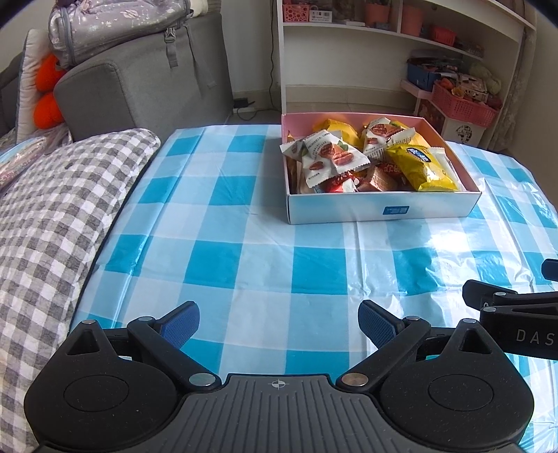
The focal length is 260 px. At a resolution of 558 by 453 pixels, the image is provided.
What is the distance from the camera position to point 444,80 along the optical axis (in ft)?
2.605

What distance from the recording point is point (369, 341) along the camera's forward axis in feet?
0.707

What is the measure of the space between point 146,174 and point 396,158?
367 millimetres

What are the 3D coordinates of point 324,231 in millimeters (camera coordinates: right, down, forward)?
(50, -11, 293)

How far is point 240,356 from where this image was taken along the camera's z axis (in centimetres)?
21.1

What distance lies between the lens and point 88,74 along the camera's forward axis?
0.294m

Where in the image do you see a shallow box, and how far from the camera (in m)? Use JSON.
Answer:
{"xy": [380, 208], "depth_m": 0.278}

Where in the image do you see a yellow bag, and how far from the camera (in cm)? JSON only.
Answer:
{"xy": [420, 168], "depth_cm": 25.3}

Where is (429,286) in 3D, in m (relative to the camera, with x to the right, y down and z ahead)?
(0.157, 0.048, 0.238)

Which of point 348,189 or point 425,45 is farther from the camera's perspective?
point 425,45

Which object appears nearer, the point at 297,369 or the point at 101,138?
the point at 297,369

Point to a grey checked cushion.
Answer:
[52, 223]

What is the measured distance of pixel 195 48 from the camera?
0.562 meters

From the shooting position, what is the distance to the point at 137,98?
14.94 inches

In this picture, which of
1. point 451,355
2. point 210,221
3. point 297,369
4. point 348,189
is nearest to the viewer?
point 451,355

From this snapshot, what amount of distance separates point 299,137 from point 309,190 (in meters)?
0.164

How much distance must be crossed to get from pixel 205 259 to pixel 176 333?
0.168m

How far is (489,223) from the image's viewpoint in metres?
0.285

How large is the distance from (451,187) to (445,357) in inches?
10.14

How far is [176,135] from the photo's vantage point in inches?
17.25

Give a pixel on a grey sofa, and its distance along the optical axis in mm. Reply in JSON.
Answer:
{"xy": [139, 83], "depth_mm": 373}
